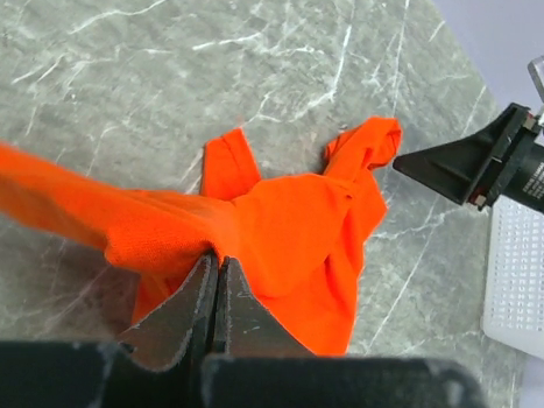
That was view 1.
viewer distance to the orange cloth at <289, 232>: 380 millimeters
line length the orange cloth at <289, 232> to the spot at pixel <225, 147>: 90 millimeters
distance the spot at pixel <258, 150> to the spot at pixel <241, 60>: 84 millimeters
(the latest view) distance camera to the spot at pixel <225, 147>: 389 millimeters
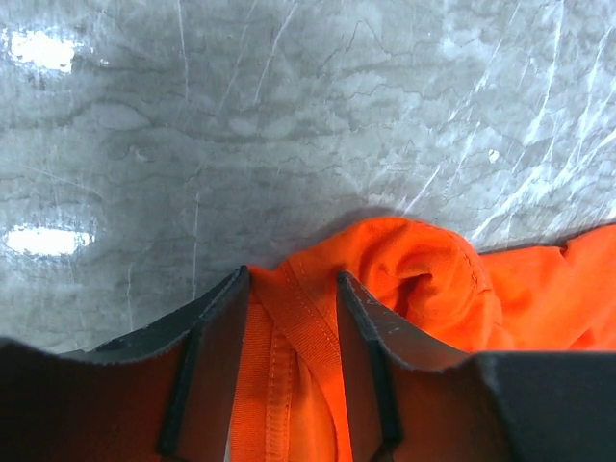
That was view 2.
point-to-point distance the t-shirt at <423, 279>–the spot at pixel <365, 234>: 32 millimeters
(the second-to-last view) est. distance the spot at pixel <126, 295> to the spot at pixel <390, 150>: 310 millimeters
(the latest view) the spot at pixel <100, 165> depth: 120 millimeters
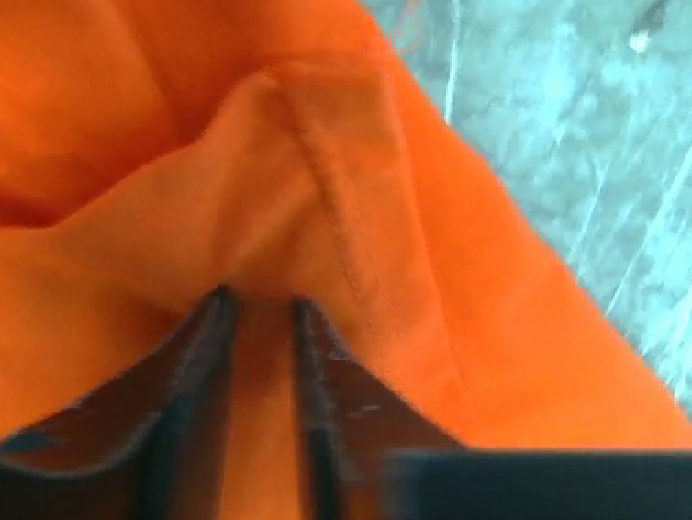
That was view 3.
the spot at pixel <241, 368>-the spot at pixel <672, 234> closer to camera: the spot at pixel <241, 368>
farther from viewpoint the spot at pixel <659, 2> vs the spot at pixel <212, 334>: the spot at pixel <659, 2>
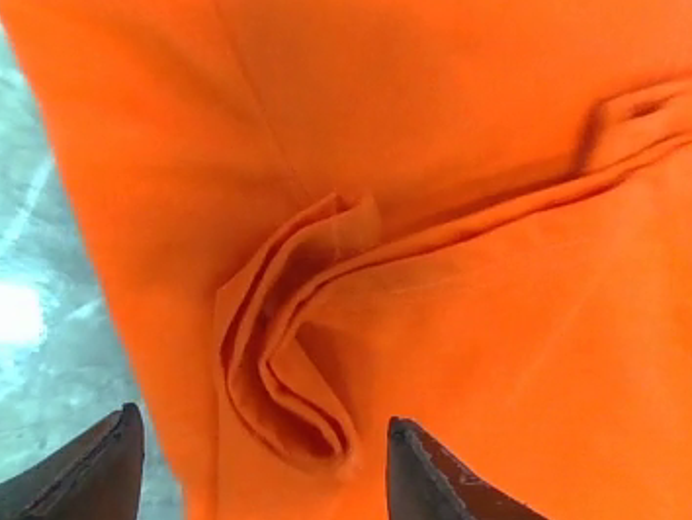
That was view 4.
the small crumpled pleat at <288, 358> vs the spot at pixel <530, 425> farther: the spot at pixel <530, 425>
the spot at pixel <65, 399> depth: 230 millimeters
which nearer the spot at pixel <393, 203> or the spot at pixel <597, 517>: the spot at pixel <393, 203>
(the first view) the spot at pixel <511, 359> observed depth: 783 millimeters
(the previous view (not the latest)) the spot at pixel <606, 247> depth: 202 millimeters
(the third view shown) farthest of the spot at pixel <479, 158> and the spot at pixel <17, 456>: the spot at pixel <479, 158>
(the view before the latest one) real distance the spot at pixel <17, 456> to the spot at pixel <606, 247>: 171 millimeters
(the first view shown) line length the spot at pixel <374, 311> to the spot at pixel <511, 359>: 405 millimeters
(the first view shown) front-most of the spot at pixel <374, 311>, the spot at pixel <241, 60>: the spot at pixel <241, 60>
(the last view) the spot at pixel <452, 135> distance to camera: 224 millimeters
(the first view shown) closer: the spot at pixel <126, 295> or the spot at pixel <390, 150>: the spot at pixel <126, 295>
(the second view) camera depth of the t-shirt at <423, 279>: 160 millimeters
